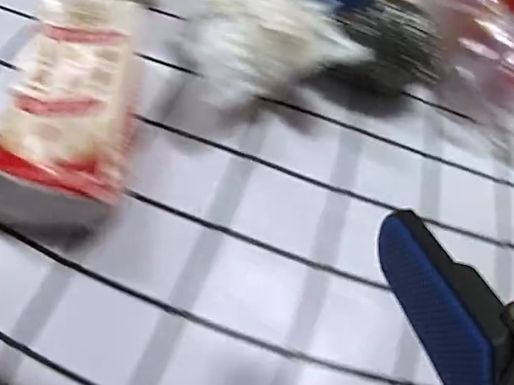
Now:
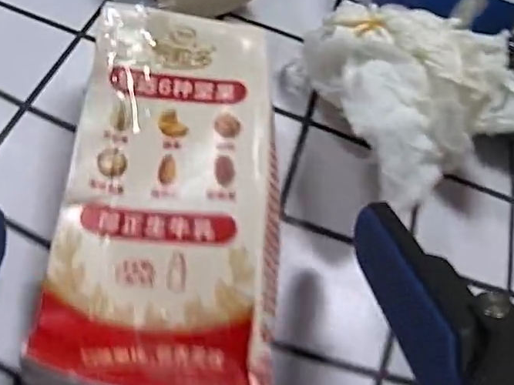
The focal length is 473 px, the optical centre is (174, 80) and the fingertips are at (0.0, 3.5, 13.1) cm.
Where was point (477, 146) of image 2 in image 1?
[314, 84]
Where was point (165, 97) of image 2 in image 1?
[72, 40]
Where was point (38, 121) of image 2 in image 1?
[2, 67]
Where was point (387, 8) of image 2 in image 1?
out of view
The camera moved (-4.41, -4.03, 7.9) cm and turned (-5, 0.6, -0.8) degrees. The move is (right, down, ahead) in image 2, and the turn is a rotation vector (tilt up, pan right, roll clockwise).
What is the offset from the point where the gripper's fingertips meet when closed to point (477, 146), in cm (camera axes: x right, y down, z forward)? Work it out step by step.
Match in image 1: (314, 84)
Lens distortion: too large to triangulate
Depth by eye ≈ 15.6 cm
Right of the camera ≈ 11.9 cm
Down from the camera ≈ 2.6 cm
From the fingertips = (right, down, depth) - fingertips = (11.9, 2.6, 15.6) - (0.0, 3.5, 13.1) = (11.9, -0.9, 2.5) cm
Would the fingertips close on that exact spot? no
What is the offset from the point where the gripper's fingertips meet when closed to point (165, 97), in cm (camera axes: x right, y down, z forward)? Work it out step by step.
Match in image 1: (72, 40)
Lens distortion: small
Without the rotation = (72, 40) rotated by (5, -0.6, 0.8) degrees = (66, -4)
Parallax in y = -4 - 97 = -101 px
Pixels from centre = -4 - 80 = -84 px
Depth = (focal length × move down - pixels from centre × move ahead) / parallax = (473 × (-4.03) - (-84) × 7.9) / (-101) = (-1906.19 - (-663.6)) / (-101) = -1242.59 / (-101) = 12.3 cm
Right of the camera = (x - centre x) × depth / focal length = (165 - 174) × 12.3 / 473 = -0.2 cm
Down from the camera = (y - centre y) × depth / focal length = (97 - 80) × 12.3 / 473 = 0.4 cm
From the fingertips = (right, down, depth) - fingertips = (-0.2, 0.4, 12.3) - (0.0, 3.5, 13.1) = (-0.2, -3.1, -0.8) cm
Would the fingertips close on that exact spot? no
